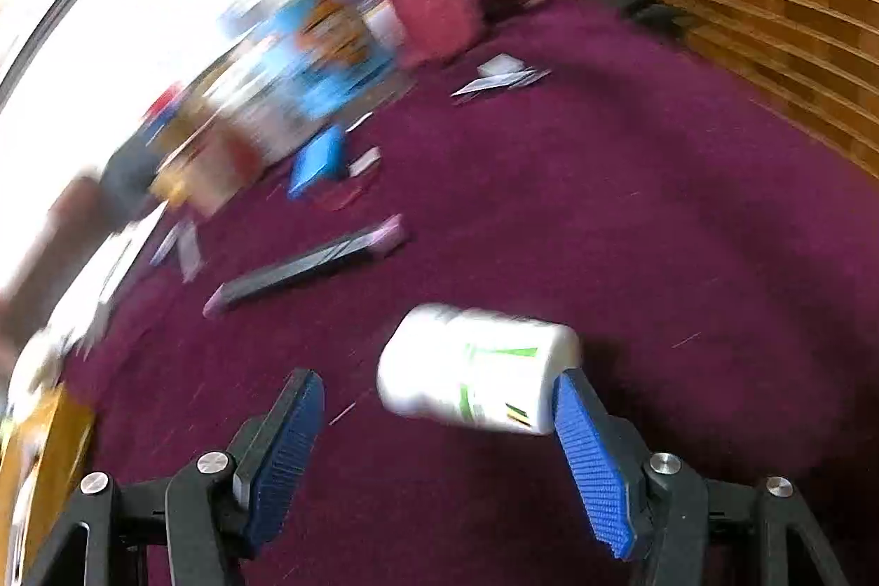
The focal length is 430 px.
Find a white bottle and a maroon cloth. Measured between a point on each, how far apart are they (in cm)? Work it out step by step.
White bottle: at (473, 368), depth ~ 12.7 cm
Maroon cloth: at (753, 311), depth ~ 11.4 cm
Difference in the image plane ~ 9.6 cm
Depth difference = 12.7 - 11.4 = 1.3 cm
Distance = sqrt(difference in the image plane**2 + depth difference**2) = sqrt(9.6**2 + 1.3**2) = 9.7 cm
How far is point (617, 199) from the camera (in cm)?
17.5
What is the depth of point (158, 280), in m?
0.389
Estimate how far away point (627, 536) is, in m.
0.061
